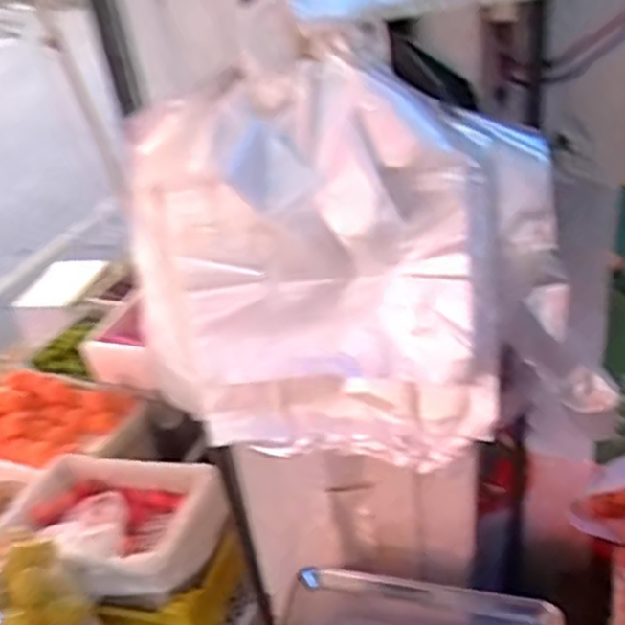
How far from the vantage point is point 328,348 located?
2.264 feet

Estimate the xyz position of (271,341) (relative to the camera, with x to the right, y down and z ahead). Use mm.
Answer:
(-39, 28, 698)

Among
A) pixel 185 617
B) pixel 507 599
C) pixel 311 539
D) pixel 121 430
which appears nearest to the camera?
pixel 507 599

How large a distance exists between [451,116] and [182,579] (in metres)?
0.939

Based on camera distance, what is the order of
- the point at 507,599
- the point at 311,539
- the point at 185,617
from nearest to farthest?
the point at 507,599, the point at 311,539, the point at 185,617

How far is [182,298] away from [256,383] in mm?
110

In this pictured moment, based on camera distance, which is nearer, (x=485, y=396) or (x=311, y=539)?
(x=485, y=396)

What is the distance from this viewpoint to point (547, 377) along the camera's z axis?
0.687 m

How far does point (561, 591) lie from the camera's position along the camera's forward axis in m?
0.970

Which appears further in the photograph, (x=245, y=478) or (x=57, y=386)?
(x=57, y=386)

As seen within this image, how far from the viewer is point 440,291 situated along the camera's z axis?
64.5 cm

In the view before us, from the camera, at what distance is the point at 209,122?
2.009ft

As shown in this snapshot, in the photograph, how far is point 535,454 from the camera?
0.937 metres

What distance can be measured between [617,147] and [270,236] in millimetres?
418

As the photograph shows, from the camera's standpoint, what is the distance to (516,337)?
0.675 m

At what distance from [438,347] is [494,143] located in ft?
0.603

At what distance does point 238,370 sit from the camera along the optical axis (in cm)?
70.9

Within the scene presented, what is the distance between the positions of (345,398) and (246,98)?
0.302m

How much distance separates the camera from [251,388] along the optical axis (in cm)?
71.8

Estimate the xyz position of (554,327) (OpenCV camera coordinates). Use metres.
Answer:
(0.218, 0.014, 0.649)

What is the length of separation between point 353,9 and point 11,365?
2333 millimetres

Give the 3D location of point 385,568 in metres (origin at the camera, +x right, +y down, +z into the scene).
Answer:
(0.100, 0.352, 0.983)

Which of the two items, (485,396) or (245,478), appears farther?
(245,478)
